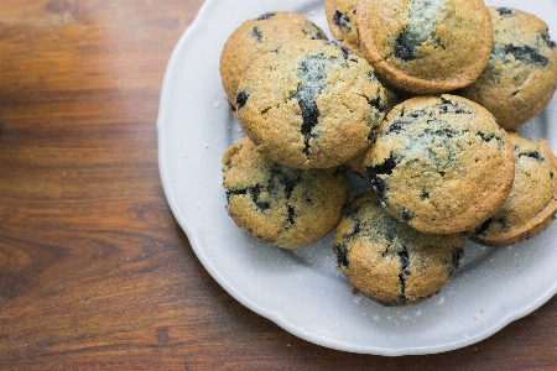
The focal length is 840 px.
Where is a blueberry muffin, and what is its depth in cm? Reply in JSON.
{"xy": [441, 163], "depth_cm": 39.0}
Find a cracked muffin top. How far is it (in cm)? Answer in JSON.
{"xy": [311, 104], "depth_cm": 39.0}
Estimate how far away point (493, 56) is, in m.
0.43
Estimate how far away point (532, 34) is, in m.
0.43
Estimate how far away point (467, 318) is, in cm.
45.1
